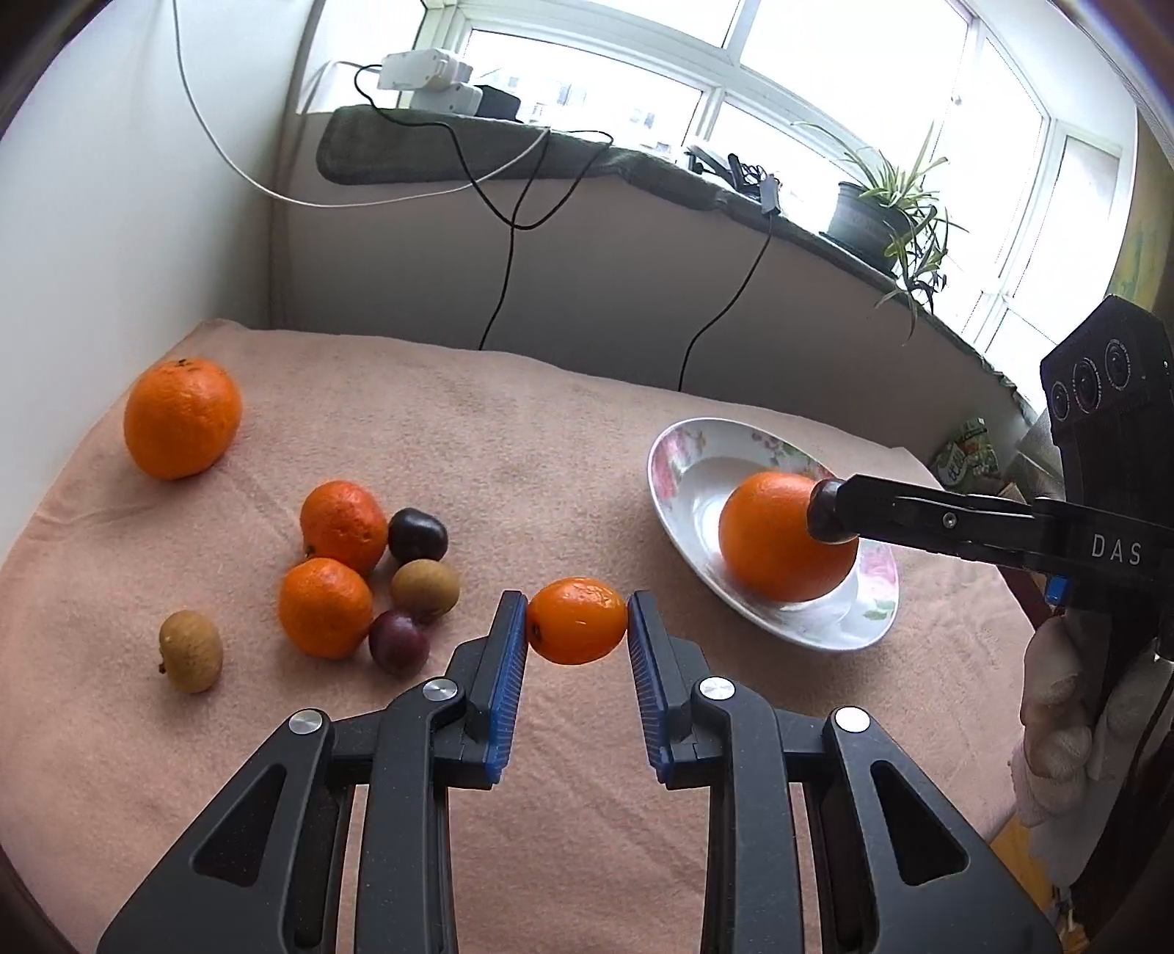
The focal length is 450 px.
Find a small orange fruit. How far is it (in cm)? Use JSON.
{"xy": [577, 617], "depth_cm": 10.9}
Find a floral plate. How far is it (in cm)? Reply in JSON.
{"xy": [698, 459], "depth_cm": 27.7}
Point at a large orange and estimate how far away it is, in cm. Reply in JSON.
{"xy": [772, 555], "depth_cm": 18.6}
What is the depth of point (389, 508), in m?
0.205
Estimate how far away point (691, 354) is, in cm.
50.8
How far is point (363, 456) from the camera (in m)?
0.224
